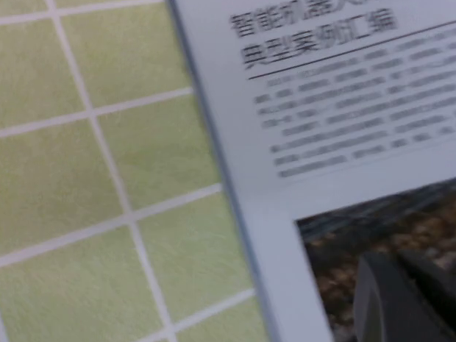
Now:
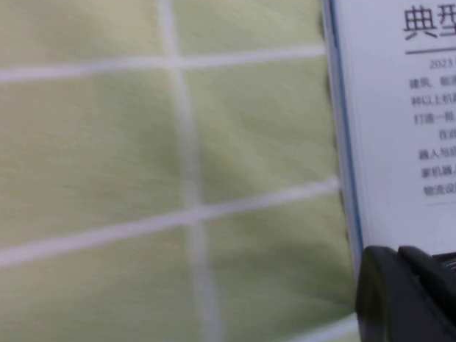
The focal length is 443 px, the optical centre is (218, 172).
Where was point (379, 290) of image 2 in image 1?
on the gripper
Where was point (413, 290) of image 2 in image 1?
on the gripper
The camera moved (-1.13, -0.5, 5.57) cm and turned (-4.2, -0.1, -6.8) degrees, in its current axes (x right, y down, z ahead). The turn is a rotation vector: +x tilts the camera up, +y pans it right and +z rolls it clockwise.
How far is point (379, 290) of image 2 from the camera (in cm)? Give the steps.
Match in image 1: it moves with the camera, so can't triangulate
Estimated depth ≈ 9.3 cm
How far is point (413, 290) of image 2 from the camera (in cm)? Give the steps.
Match in image 1: it moves with the camera, so can't triangulate
Estimated depth ≈ 8.9 cm
